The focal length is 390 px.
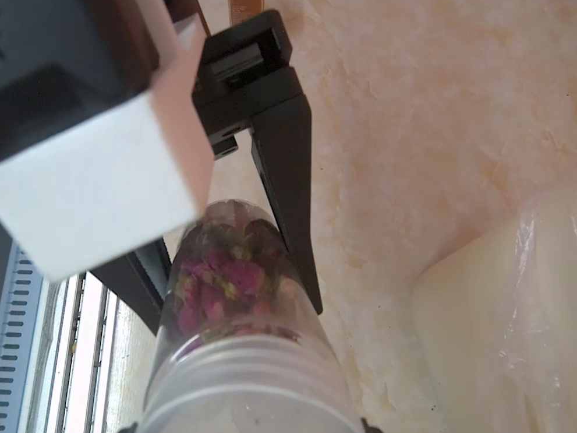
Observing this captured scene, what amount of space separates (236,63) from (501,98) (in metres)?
0.51

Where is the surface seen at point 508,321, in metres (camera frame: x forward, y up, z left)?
(0.227, -0.054, -0.118)

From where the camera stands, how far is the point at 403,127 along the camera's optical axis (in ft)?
1.71

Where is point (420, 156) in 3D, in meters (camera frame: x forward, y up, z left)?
(0.511, 0.069, -0.160)

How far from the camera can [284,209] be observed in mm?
145

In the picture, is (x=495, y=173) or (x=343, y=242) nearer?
(x=343, y=242)

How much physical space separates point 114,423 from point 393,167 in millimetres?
420

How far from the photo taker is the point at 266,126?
0.435 ft

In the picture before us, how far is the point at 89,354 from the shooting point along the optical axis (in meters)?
0.40

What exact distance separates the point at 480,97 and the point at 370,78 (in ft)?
0.47

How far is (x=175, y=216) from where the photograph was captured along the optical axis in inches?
2.38

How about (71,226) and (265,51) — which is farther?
(265,51)

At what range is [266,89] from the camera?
13.1 cm

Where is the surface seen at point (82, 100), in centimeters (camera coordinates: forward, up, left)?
(5.1, 1.5, 2.8)

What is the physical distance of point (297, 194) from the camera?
14.4 cm

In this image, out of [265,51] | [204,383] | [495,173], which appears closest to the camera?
[204,383]

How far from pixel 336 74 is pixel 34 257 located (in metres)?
0.52

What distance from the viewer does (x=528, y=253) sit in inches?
9.06

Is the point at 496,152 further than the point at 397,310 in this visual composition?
Yes

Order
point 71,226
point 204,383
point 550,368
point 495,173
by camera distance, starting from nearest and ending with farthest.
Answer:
1. point 71,226
2. point 204,383
3. point 550,368
4. point 495,173

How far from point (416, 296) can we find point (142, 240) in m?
0.42

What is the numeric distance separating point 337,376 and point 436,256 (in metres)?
0.42

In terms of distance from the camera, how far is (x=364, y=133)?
514 millimetres
